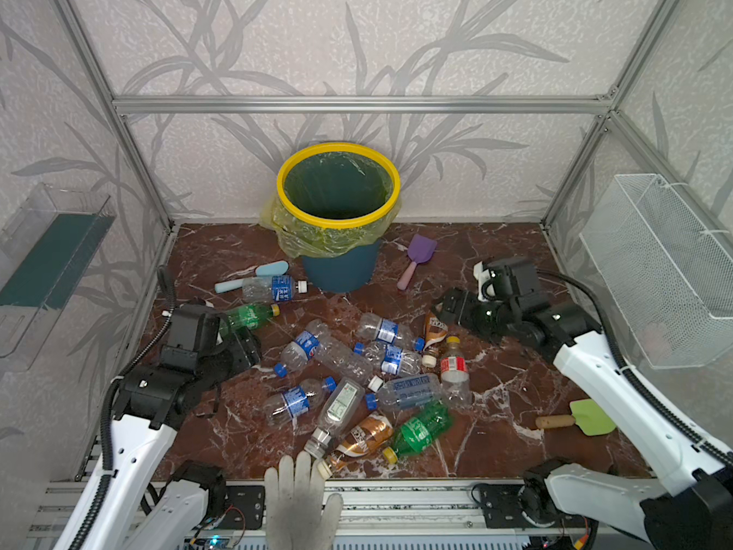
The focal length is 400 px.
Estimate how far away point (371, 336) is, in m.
0.940
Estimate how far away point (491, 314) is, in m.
0.665
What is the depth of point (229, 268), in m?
1.129
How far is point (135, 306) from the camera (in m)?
1.107
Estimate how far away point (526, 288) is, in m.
0.595
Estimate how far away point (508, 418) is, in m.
0.863
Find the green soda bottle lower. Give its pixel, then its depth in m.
(416, 436), 0.782 m
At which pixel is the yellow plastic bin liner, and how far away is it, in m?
(301, 240), 0.879 m
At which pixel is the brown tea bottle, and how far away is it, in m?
(374, 433), 0.790 m
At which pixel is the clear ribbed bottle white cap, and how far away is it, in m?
(336, 356), 0.880 m
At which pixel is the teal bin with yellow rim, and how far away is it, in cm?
(334, 200), 107.5 cm
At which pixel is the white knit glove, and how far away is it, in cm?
(295, 502), 75.5 cm
